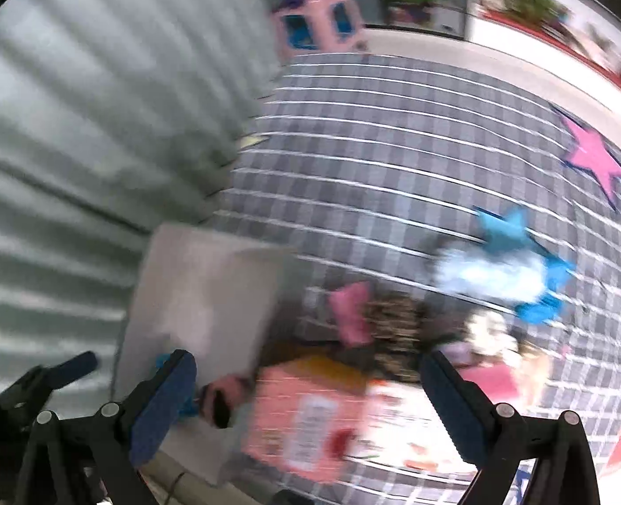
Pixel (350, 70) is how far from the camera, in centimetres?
Approx. 43.4 centimetres
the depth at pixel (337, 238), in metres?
Approx. 0.354 metres
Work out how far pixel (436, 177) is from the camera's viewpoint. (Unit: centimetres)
Approx. 34.4 centimetres
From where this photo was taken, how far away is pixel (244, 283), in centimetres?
Approx. 26.0 centimetres
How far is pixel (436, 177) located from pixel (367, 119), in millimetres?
Approx. 147 millimetres
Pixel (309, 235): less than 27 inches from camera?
Yes
